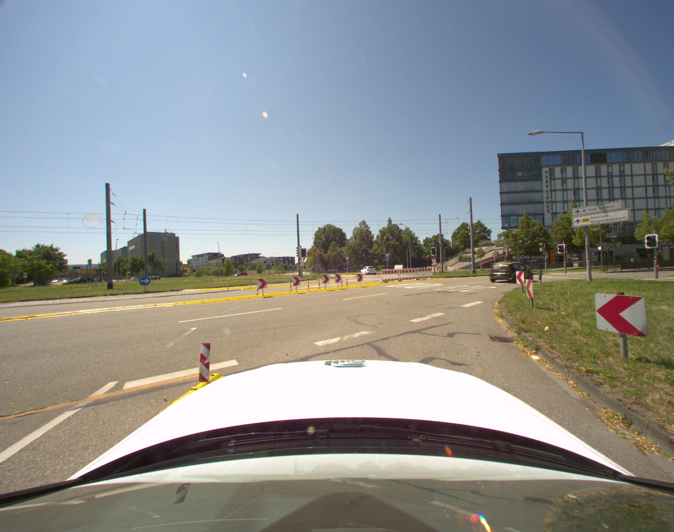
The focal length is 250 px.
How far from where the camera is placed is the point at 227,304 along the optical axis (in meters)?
10.1

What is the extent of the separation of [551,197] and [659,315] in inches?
2971

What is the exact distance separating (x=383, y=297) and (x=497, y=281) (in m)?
12.1

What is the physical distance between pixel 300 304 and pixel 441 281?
46.1ft

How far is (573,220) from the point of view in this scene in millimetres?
16204

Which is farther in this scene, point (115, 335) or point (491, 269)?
point (491, 269)

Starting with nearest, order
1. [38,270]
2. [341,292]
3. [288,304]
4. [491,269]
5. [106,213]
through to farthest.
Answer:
[288,304], [341,292], [491,269], [106,213], [38,270]

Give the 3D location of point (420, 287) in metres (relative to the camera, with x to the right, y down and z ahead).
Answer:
(4.91, 1.40, 15.78)

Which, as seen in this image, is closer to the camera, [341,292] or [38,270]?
[341,292]

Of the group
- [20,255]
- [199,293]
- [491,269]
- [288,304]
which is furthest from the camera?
[20,255]

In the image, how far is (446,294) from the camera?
39.0 ft

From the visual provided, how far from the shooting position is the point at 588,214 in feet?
52.2

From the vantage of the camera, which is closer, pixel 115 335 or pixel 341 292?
pixel 115 335

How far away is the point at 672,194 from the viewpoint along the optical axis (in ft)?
208

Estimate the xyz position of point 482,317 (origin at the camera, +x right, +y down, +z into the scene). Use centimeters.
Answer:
(381, 141, 683)

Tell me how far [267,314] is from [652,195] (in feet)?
326

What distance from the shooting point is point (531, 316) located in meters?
5.70

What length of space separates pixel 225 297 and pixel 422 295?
9.36 m

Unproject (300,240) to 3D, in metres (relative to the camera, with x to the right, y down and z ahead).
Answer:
(-5.73, -3.28, 34.80)

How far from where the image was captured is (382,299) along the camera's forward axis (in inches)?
415

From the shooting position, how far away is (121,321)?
23.8 ft

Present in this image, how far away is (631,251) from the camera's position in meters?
63.2

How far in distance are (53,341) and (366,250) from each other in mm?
56723
